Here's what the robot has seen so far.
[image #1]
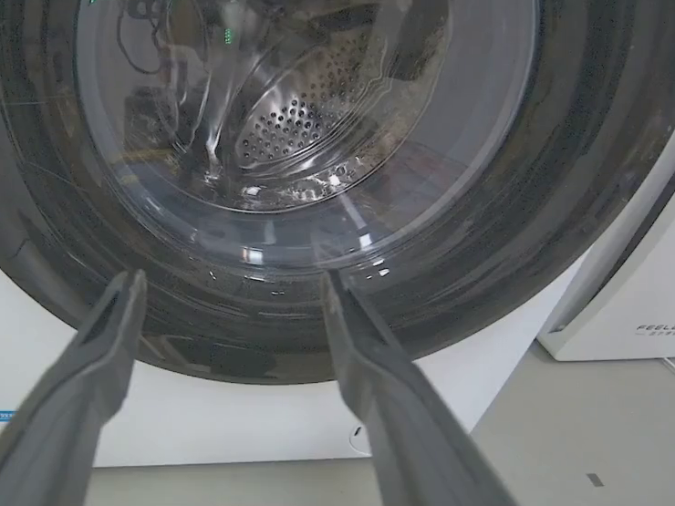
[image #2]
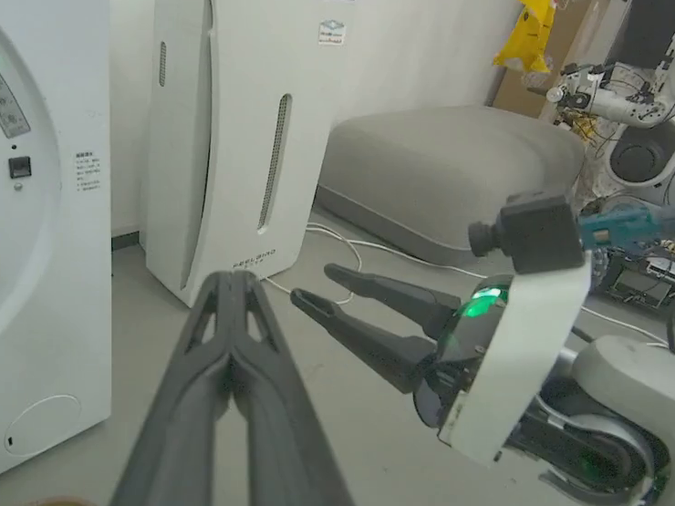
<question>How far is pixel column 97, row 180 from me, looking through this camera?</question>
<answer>about 467mm</answer>
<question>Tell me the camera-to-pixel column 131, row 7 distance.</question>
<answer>about 864mm</answer>
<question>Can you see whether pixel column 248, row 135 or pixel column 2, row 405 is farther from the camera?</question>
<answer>pixel column 248, row 135</answer>
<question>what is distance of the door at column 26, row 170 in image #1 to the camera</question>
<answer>about 255mm</answer>
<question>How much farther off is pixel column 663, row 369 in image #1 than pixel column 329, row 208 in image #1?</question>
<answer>about 558mm</answer>
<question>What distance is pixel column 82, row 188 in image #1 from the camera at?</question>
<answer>about 286mm</answer>
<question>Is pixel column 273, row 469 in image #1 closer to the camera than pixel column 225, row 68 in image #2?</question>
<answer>yes</answer>
